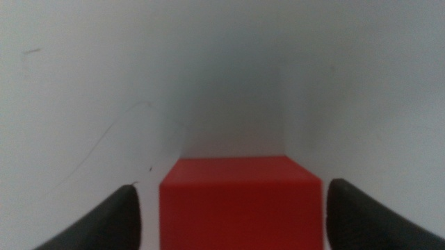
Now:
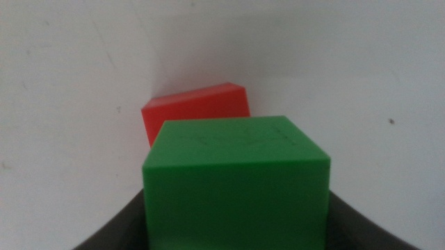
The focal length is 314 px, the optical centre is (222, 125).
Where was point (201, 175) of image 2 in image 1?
moved
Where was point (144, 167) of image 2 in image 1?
moved
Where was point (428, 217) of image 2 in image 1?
out of view
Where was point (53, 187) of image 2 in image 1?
out of view
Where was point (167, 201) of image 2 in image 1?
moved
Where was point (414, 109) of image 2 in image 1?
out of view
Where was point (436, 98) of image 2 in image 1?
out of view
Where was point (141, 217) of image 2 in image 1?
on the gripper
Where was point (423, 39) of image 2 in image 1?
out of view
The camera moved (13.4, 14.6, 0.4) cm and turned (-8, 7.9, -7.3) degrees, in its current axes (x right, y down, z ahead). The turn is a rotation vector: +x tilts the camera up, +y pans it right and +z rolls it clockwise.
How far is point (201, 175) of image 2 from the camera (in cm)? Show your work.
In image 1: it moved, so can't triangulate
Depth by eye: about 8.9 cm
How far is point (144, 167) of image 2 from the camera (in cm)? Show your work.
In image 1: it moved, so can't triangulate
Depth by eye: about 8.9 cm
